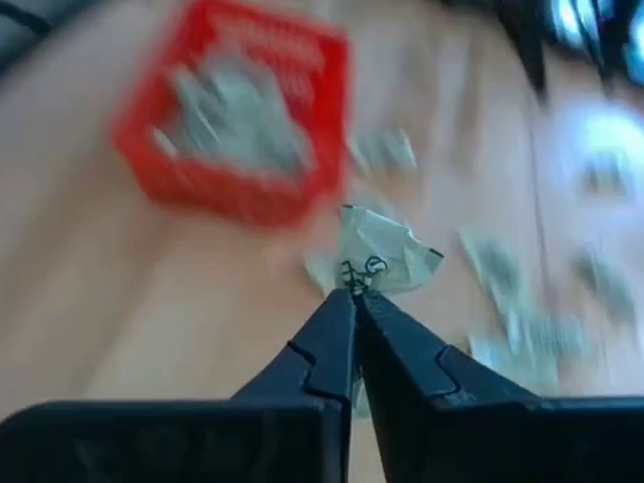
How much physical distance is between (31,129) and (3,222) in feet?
0.215

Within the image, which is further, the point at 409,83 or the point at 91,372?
the point at 409,83

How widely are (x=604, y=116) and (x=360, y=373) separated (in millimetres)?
503

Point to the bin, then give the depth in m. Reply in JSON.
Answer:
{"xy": [238, 114], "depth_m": 0.269}

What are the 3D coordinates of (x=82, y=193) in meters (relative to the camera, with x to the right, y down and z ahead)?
(-0.132, -0.026, 0.240)

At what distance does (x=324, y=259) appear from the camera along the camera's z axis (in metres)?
0.259

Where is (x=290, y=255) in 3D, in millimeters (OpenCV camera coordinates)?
(-18, 8, 257)

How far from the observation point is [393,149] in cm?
32.1

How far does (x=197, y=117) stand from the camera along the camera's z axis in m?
0.253

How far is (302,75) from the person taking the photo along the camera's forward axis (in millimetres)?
319

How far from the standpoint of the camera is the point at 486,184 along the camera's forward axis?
0.345 meters

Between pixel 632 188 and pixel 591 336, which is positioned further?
pixel 632 188

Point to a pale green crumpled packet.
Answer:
[376, 258]

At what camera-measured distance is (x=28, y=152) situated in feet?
0.801

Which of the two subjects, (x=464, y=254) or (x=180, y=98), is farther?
(x=464, y=254)

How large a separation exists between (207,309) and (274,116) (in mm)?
124

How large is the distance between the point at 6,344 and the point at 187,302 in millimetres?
78

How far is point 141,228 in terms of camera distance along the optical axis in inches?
9.41

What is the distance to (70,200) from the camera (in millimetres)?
236
